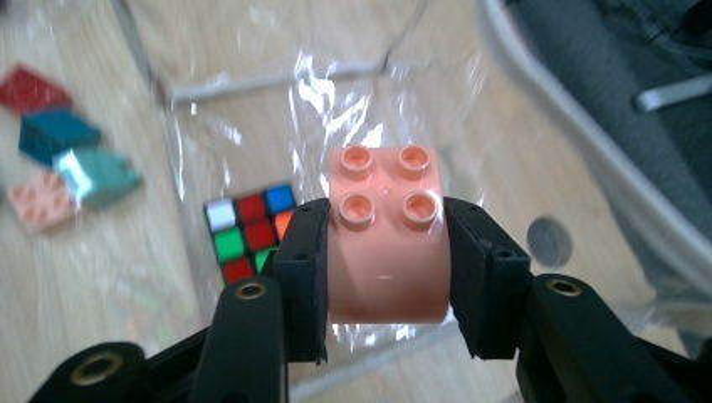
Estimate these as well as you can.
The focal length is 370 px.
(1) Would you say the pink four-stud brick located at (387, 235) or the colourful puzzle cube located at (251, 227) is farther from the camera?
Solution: colourful puzzle cube
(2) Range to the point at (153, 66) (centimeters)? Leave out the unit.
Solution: 29.4
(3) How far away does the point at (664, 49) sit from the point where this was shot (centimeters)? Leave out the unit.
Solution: 145.5
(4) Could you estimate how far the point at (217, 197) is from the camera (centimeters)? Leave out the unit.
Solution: 27.9
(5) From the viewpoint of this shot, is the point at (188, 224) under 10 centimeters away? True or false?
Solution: false
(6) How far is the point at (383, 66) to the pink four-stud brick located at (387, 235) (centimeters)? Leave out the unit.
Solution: 28.7
